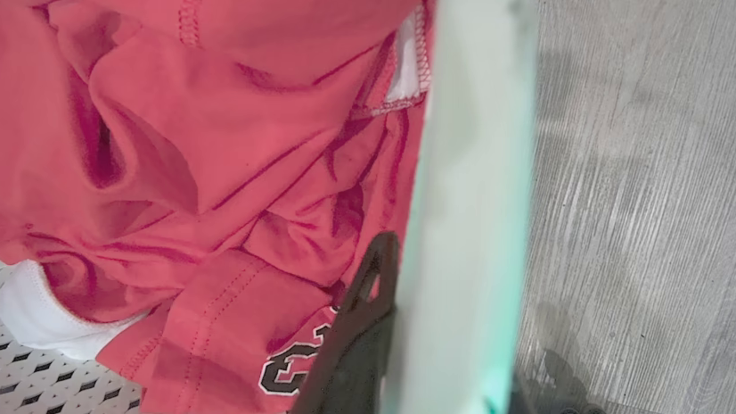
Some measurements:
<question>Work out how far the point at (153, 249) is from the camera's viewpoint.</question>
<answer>7.5 inches, roughly.</answer>
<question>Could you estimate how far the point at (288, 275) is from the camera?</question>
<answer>The point at (288, 275) sits about 7.3 inches away.</answer>
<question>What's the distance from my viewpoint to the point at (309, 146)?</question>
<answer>The point at (309, 146) sits about 6.1 inches away.</answer>
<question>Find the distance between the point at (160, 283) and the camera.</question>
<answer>Maybe 7.6 inches.</answer>
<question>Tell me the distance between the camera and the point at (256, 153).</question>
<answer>6.1 inches from the camera.</answer>
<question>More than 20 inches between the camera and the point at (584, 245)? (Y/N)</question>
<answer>N</answer>
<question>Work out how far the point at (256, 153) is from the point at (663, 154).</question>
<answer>I'd say 14.3 inches.</answer>
